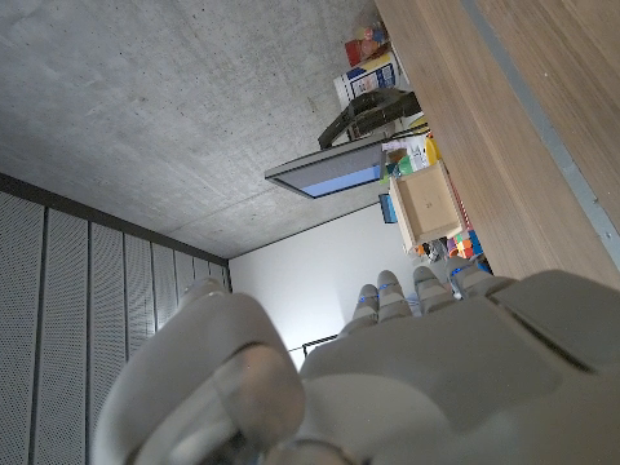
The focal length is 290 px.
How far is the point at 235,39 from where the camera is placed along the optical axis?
1004mm

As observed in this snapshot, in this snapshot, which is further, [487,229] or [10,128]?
[10,128]

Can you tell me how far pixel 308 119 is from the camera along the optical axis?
139.9 centimetres

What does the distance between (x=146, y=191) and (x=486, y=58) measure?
167.2cm

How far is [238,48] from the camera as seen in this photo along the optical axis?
1.033 m

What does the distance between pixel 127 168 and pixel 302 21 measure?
3.330 ft

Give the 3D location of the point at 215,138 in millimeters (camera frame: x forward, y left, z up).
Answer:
(1373, 444, 401)

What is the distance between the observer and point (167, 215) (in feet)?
5.946

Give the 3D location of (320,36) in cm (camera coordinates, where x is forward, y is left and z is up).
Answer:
(106.2, -4.1, 64.4)

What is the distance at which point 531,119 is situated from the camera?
25.7cm

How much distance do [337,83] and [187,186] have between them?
3.350 feet

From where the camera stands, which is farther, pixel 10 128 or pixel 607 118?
pixel 10 128

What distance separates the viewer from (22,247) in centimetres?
123.6

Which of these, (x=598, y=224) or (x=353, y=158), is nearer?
(x=598, y=224)

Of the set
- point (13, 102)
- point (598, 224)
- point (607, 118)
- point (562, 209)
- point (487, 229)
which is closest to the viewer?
point (607, 118)

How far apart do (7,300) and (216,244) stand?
1.292 metres

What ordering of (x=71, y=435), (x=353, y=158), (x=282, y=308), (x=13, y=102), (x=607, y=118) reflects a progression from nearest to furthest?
(x=607, y=118) < (x=353, y=158) < (x=13, y=102) < (x=71, y=435) < (x=282, y=308)

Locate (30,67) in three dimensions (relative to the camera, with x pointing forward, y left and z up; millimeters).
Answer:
(933, 873, 471)

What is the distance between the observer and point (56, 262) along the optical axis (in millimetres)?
1337

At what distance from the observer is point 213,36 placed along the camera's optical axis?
0.981m

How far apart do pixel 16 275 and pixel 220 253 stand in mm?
1398

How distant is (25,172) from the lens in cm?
128.3

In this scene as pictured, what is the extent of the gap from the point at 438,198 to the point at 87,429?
5.264ft
